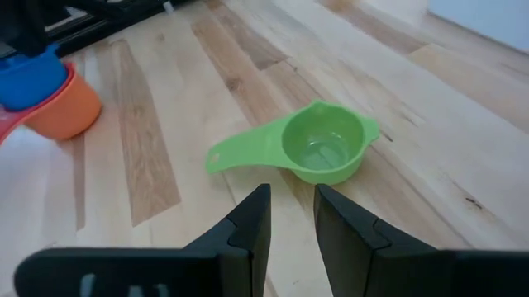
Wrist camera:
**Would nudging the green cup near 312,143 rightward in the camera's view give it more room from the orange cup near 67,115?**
yes

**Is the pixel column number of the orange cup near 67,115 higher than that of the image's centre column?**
no

